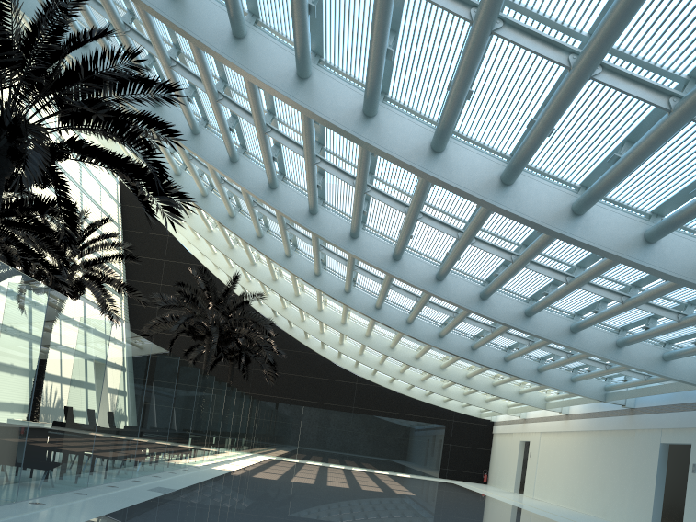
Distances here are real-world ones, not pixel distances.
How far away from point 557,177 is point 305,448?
30064mm

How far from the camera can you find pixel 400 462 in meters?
38.2

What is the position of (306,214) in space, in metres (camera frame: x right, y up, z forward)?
(-0.83, 0.90, 16.44)

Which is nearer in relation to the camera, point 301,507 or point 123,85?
point 123,85

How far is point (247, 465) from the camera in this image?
88.4ft

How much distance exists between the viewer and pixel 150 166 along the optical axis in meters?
10.4

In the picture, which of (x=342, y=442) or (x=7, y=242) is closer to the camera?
(x=7, y=242)

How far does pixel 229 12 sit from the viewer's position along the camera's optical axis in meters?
10.0

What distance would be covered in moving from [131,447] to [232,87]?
6.63 metres

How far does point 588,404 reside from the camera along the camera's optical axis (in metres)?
25.6

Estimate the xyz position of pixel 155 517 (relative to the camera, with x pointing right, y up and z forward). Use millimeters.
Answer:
(-2487, -3294, 9951)

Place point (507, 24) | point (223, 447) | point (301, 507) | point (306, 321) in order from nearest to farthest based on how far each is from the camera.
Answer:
point (507, 24)
point (301, 507)
point (223, 447)
point (306, 321)

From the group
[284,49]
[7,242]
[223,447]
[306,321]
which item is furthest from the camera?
[306,321]

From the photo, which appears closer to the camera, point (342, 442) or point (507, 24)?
point (507, 24)

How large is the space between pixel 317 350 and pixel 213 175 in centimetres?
2200

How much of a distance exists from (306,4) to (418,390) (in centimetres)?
3249

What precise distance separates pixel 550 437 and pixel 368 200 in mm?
18063

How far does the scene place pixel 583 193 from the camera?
10.3m

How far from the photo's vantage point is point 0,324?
335 inches

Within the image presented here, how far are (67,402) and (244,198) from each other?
914 centimetres

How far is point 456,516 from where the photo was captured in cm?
1696

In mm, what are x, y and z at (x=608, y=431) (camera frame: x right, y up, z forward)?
(7800, -5078, 23606)

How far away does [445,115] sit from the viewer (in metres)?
9.30
